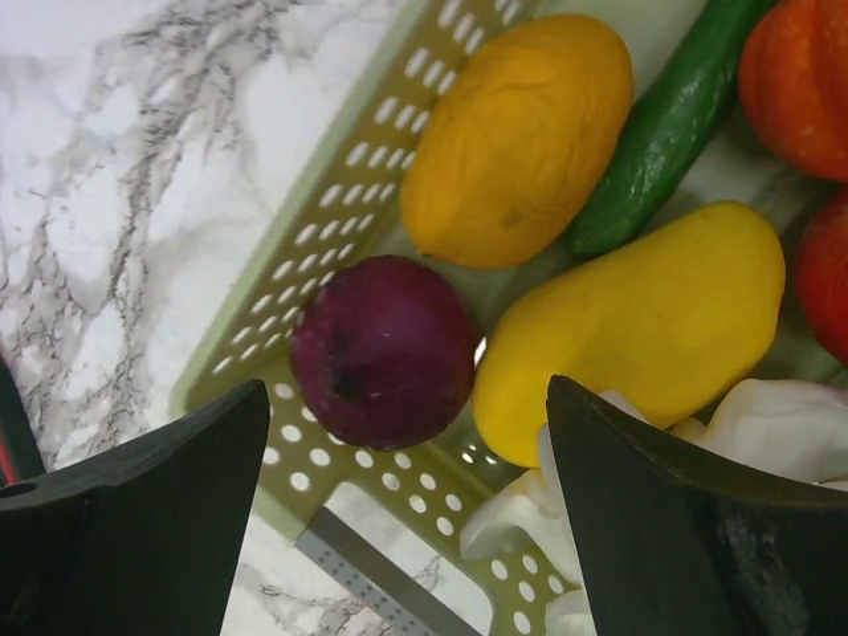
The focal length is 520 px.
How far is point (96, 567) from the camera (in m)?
0.071
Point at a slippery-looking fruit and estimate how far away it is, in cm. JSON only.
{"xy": [380, 351], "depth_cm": 18.1}
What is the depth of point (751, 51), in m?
0.141
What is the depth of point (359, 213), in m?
0.185
